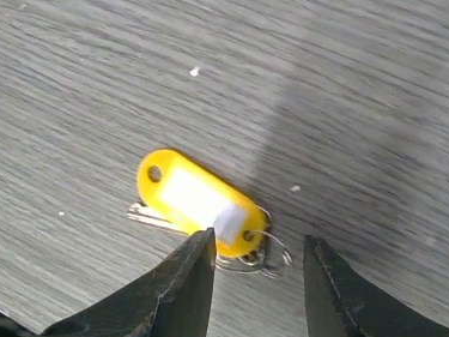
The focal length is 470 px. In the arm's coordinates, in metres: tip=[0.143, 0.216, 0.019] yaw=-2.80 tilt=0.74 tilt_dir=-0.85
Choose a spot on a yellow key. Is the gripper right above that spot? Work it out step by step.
Yellow key: pixel (193, 198)
Where the gripper would land: (260, 244)
Gap right in the picture ≈ -0.024 m
Gap up in the picture ≈ 0.014 m
Picture right, in the arm's axes = (cos(yaw), sin(yaw)) = (cos(-2.80), sin(-2.80)) = (-0.942, -0.335)
Picture up, in the arm's axes = (-sin(yaw), cos(yaw)) = (0.335, -0.942)
Move = gap right · picture right + gap up · picture up = -0.024 · (-0.942, -0.335) + 0.014 · (0.335, -0.942) = (0.027, -0.005) m
New position = tip + move = (0.143, 0.216) + (0.027, -0.005) = (0.170, 0.211) m
Length of the move = √(0.027² + (-0.005)²) = 0.027 m
Lined up (within 0.02 m)? 0.027 ≥ 0.02, so no
